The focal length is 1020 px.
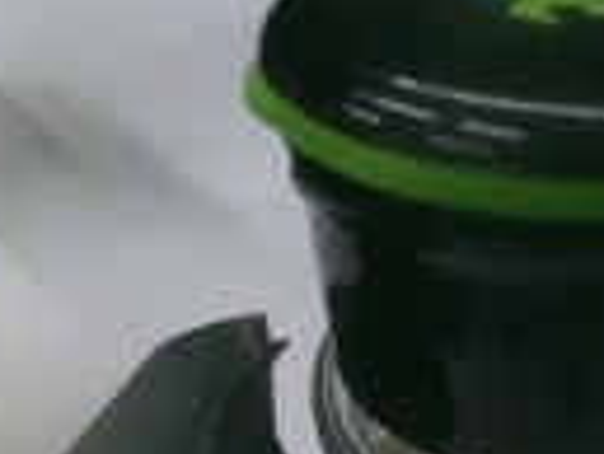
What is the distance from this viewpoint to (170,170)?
0.948 feet

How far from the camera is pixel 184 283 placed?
0.792 feet

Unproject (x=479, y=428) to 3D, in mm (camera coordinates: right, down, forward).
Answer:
(11, 13, 63)

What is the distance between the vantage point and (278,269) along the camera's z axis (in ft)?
0.786

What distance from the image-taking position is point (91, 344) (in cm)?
22.8

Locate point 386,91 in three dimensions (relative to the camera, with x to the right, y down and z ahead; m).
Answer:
(0.005, -0.007, 0.056)

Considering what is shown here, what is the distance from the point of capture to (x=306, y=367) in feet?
0.685

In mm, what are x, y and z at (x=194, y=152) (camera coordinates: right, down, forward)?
(-28, -20, 295)

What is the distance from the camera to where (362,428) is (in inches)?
2.78

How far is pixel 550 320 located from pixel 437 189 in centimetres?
1.0

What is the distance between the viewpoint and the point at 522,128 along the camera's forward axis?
0.052 meters

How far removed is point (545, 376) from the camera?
0.059 metres

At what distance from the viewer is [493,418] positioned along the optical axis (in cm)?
6.2
